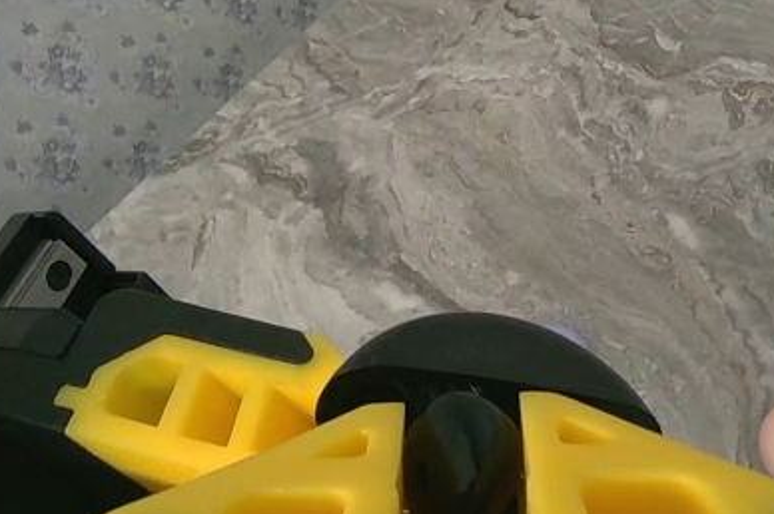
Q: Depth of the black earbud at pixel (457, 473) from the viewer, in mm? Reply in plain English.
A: Relative to the camera, the black earbud at pixel (457, 473) sits at a depth of 79 mm.
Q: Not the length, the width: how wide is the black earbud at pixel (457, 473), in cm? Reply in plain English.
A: To fit around the black earbud at pixel (457, 473), the fingers should spread 1.4 cm.
